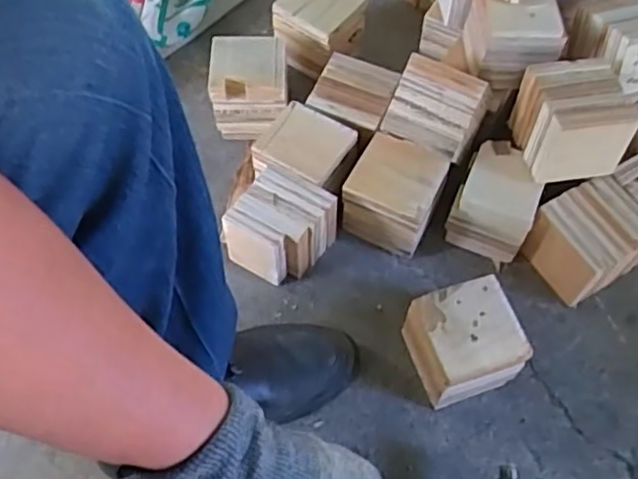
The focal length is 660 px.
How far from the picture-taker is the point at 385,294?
2.509 feet

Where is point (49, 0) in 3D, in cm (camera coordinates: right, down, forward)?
(-11.6, -10.3, 28.7)

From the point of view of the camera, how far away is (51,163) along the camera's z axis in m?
0.313

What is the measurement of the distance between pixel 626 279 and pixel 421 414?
309 mm

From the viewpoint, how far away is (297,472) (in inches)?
13.80

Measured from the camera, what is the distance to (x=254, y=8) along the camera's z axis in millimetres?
1016

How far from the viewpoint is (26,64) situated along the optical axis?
0.281 m

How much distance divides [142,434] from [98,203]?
127 mm

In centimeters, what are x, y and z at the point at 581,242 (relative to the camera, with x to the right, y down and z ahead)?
(28.8, 0.4, 72.3)

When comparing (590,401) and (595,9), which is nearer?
(590,401)

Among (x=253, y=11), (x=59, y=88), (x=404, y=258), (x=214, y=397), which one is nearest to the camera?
(x=59, y=88)

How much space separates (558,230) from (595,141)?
10.3cm

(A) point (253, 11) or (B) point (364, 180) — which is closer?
(B) point (364, 180)

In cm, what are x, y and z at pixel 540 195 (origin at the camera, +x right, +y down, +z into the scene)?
(24.8, -4.9, 73.6)

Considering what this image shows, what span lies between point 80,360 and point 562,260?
1.930 ft

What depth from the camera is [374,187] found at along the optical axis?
73.8cm

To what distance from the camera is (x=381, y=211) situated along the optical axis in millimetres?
741

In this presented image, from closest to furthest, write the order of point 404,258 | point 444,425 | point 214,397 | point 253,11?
point 214,397 → point 444,425 → point 404,258 → point 253,11

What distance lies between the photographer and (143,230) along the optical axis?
41.0cm

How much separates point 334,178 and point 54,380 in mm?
502

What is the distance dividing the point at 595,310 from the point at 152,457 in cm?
60.5

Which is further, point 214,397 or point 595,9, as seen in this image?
point 595,9

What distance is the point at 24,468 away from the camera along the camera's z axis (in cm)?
66.8
